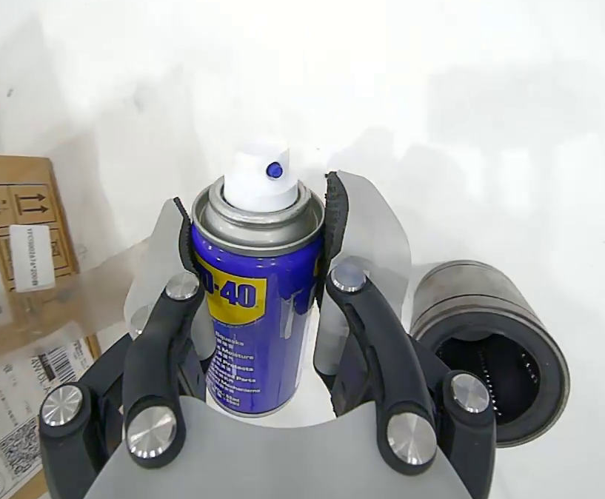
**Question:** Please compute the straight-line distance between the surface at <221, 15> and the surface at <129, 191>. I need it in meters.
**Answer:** approximately 0.142 meters

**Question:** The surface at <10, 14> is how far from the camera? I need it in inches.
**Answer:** approximately 10.7 inches

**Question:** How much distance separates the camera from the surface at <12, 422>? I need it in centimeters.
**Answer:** approximately 24.0 centimeters

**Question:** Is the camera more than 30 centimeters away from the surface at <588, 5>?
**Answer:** no

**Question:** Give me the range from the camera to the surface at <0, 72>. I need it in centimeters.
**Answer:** approximately 28.8 centimeters

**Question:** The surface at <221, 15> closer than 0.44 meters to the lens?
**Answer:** yes

